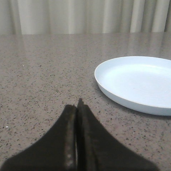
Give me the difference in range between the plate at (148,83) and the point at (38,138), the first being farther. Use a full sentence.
The offset in depth of the plate at (148,83) relative to the point at (38,138) is 11.7 centimetres.
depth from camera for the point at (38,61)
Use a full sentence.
The point at (38,61) is at a depth of 40.9 centimetres.
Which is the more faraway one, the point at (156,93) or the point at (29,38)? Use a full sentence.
Of the point at (156,93) and the point at (29,38), the one farther from the camera is the point at (29,38).
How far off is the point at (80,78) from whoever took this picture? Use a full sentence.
Along the camera's viewing axis, the point at (80,78) is 33.2 centimetres out.
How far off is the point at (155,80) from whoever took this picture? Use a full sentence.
The point at (155,80) lies at roughly 32.8 centimetres from the camera.
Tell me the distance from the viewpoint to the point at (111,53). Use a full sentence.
Relative to the camera, the point at (111,53) sits at a depth of 46.3 centimetres.
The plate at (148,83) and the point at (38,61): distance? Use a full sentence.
The actual distance between the plate at (148,83) and the point at (38,61) is close to 24.7 centimetres.
